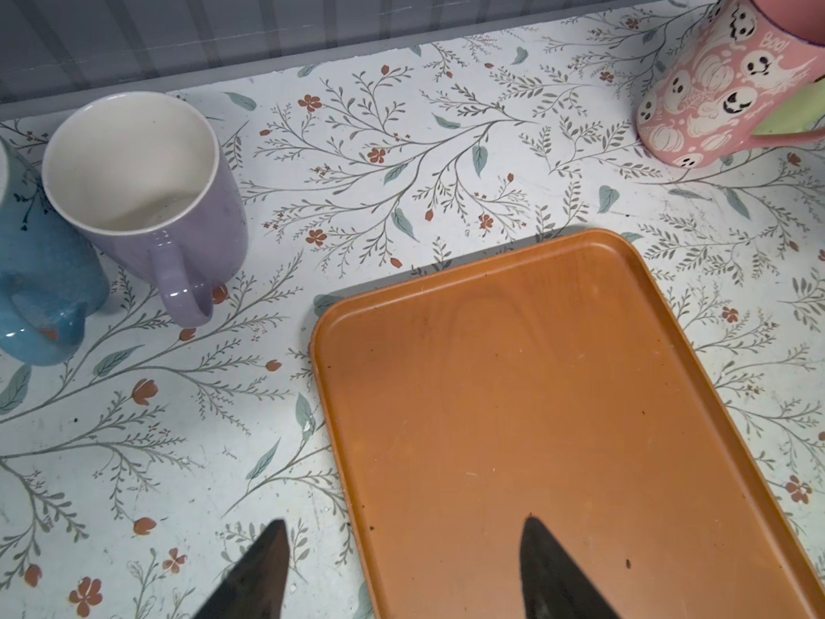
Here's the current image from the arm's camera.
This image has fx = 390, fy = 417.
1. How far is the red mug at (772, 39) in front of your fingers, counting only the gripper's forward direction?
About 24.7 cm, forward only.
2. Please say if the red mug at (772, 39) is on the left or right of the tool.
Right, no doubt.
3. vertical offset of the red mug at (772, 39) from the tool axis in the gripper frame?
The gripper should go 13.0 cm up.
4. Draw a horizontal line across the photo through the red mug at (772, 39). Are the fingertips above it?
No.
